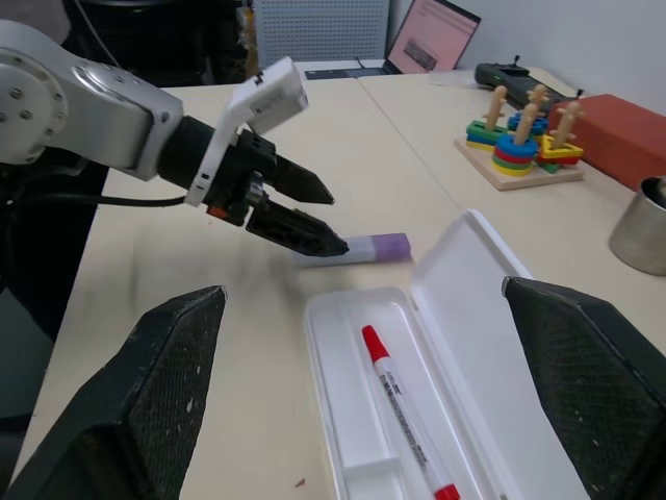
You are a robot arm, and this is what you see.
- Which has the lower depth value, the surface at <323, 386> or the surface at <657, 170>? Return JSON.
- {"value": "surface at <323, 386>"}
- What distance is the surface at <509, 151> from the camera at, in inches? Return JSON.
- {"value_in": 19.6}
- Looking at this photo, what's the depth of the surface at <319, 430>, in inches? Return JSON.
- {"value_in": 10.7}
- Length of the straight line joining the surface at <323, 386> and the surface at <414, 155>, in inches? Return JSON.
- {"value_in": 14.7}
